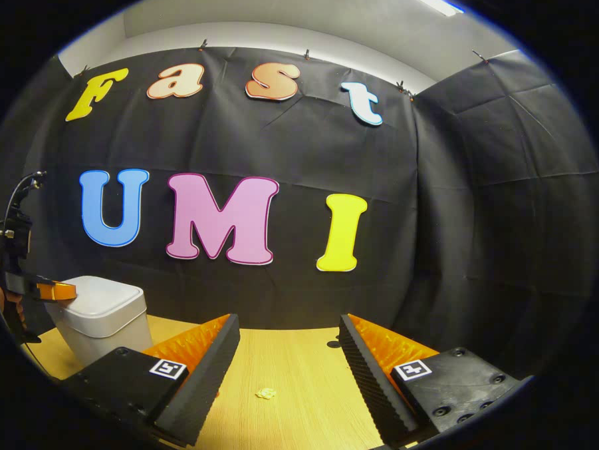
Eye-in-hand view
how far is it pixel (359,263) to pixel (318,160)
[cm] No need to be exact. Tell me briefly.
=> Looks like 47 centimetres.
Quick one: depth of pixel (345,230), in cm? No need to be exact. Tell me briefly.
=> Looks like 76 centimetres.
Is pixel (318,160) out past 100 centimetres from the camera?
=> No.
